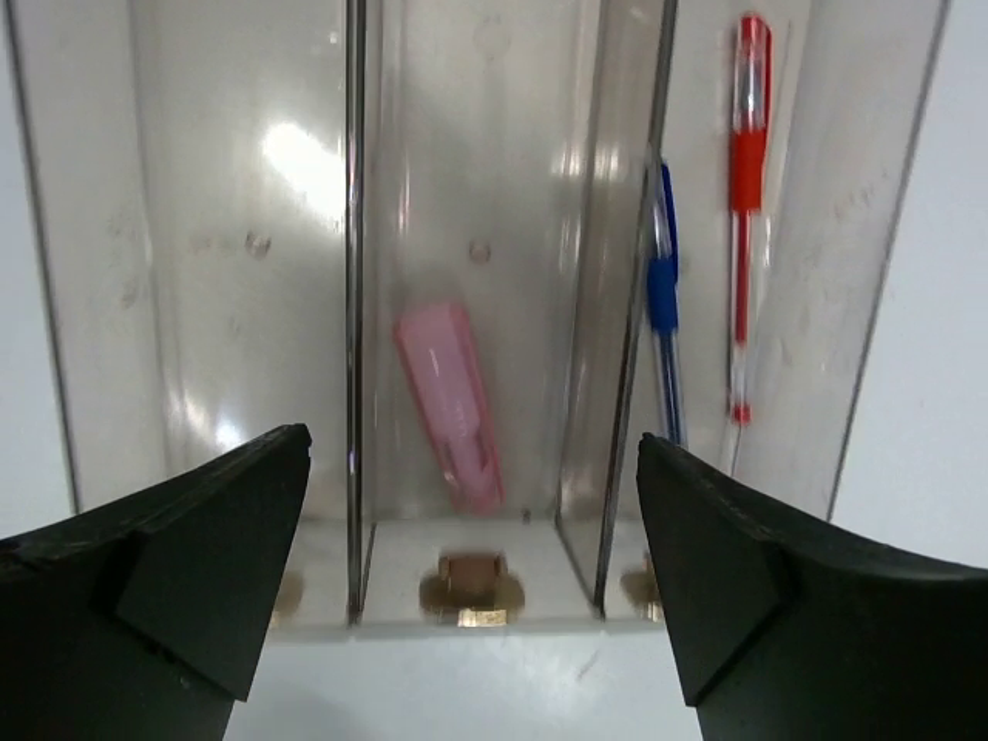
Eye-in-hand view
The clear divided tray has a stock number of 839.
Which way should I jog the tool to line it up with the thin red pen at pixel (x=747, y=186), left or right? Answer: Right
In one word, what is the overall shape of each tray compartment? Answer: Rectangular
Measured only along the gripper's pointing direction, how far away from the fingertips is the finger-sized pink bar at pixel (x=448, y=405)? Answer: 53 mm
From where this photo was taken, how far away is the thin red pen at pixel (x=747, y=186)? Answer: 223 mm
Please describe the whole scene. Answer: A see-through tray on a white surface is divided into long compartments. The left one looks empty, the middle one holds a long pink object, and the right one holds a blue pen and a red pen. Two black gripper fingers reach in from the lower corners.
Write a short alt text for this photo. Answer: A clear divided tray holds pens and a pink item, with two dark gripper fingers at the bottom of the view.
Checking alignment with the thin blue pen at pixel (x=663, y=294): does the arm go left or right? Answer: Right
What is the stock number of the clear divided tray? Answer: Stock number 839
